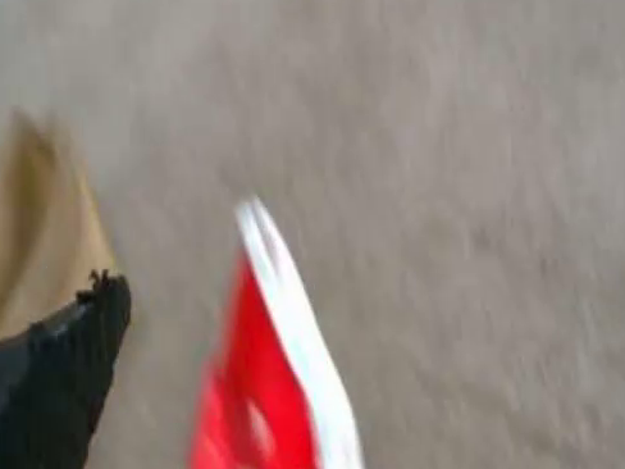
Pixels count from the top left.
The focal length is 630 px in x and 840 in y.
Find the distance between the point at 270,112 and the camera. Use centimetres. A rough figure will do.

39 centimetres or so.

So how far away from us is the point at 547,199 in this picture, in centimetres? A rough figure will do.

About 38 centimetres.

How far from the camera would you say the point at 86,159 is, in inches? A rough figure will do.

About 14 inches from the camera.

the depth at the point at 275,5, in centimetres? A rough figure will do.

Roughly 45 centimetres.

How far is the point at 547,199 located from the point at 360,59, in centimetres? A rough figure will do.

I get 14 centimetres.

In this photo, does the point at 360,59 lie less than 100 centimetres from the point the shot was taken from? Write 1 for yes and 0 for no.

1

